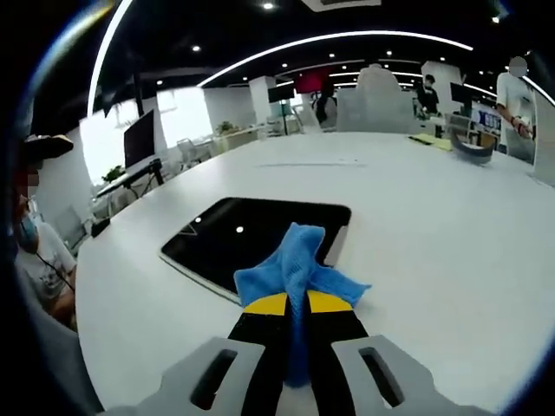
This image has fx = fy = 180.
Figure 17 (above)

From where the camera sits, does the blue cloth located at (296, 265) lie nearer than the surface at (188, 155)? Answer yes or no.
Yes

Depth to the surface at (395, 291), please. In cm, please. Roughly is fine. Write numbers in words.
Twelve centimetres

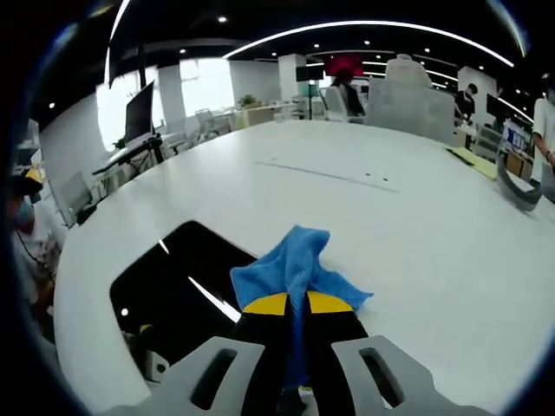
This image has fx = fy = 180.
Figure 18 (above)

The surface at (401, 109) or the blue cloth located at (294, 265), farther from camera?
The surface at (401, 109)

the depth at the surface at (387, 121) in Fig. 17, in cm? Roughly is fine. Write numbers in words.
Eighty-one centimetres

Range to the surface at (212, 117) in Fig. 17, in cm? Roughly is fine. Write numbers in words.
Four hundred seventy-three centimetres

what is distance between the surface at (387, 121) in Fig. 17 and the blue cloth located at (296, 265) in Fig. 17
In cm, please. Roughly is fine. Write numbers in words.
One hundred two centimetres

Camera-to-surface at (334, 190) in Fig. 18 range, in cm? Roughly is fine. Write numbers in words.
Twenty-six centimetres

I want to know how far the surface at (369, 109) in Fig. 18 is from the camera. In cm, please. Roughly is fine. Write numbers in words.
Seventy-two centimetres

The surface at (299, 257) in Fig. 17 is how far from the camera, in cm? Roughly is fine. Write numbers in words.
Thirteen centimetres

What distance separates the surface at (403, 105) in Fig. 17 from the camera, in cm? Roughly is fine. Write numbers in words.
Seventy-three centimetres

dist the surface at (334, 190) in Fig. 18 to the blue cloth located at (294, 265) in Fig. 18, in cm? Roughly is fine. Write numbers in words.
Seventeen centimetres

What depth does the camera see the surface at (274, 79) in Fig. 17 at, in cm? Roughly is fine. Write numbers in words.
Five hundred sixteen centimetres

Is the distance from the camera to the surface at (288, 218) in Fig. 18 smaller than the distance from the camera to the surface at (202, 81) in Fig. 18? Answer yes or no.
Yes

